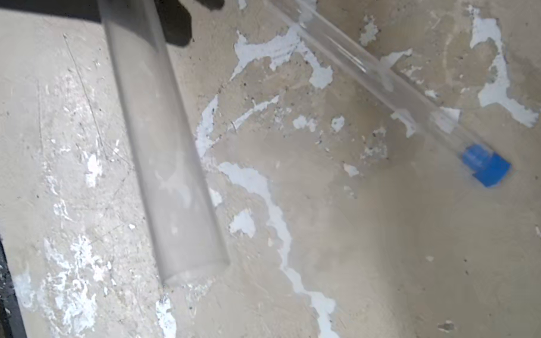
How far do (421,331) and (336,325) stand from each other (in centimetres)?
4.8

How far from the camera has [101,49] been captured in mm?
242

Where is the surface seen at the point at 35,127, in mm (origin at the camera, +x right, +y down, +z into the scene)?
(-149, -24, 240)

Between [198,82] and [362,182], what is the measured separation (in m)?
0.11

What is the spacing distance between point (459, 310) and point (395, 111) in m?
0.11

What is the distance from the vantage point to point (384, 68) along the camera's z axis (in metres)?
0.24

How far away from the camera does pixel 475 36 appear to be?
0.25m

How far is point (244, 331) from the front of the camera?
236mm

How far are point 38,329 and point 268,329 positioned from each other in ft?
0.48

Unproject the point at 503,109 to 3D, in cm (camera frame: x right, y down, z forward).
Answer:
(12.8, -3.0, 24.5)

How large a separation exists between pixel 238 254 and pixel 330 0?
148mm

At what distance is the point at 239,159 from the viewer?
24.1 cm

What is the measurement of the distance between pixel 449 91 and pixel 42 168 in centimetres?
24.7

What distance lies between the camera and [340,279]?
23.9 centimetres

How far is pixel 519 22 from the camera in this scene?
24.8 centimetres

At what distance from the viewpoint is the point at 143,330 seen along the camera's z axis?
23.5 centimetres

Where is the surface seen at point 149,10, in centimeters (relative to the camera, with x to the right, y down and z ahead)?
(-3.3, -3.9, 10.7)

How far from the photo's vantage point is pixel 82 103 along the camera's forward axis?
0.790 ft
